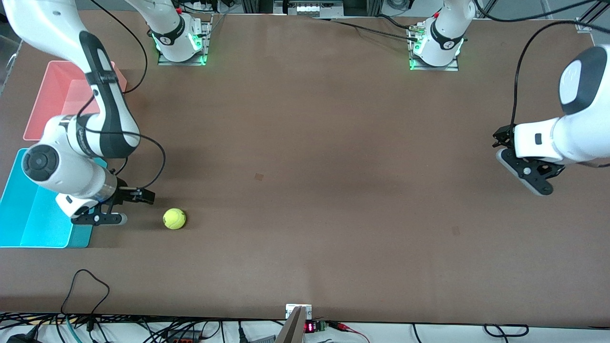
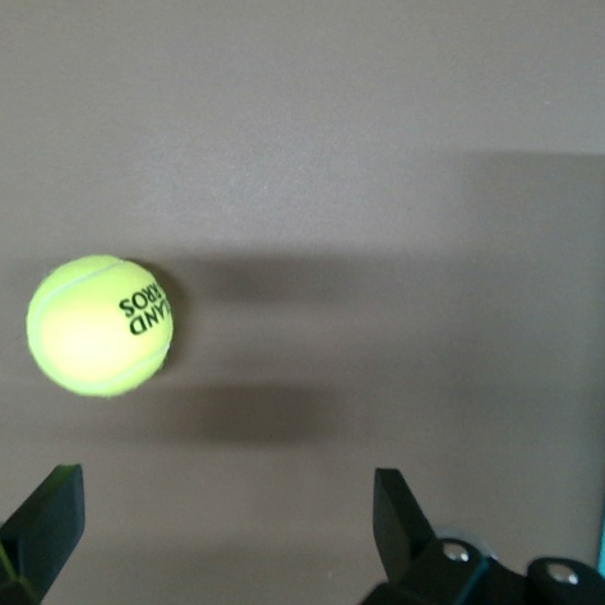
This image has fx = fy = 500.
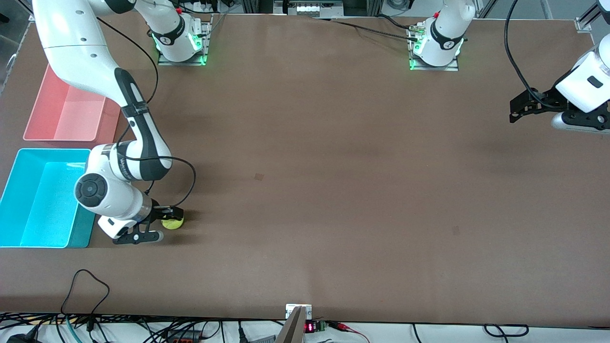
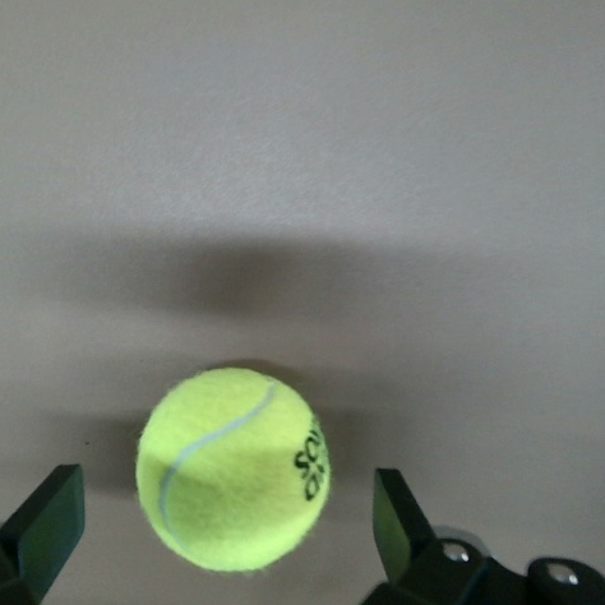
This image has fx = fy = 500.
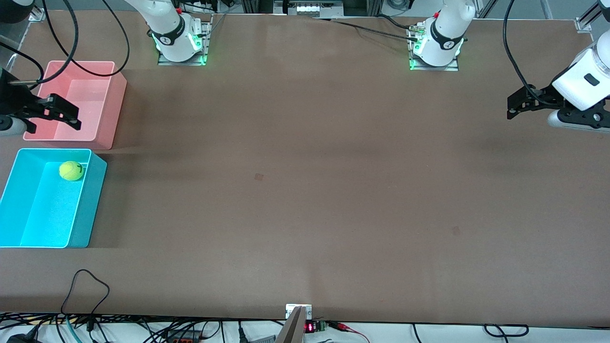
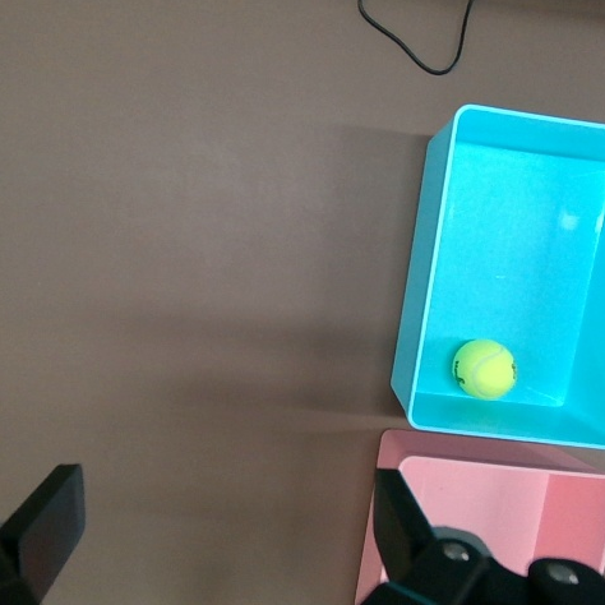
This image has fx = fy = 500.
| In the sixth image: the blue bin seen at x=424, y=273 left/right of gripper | right |
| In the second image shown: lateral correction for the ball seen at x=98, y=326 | left |
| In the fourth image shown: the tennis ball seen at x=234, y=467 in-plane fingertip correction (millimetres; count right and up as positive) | +1, +13 |
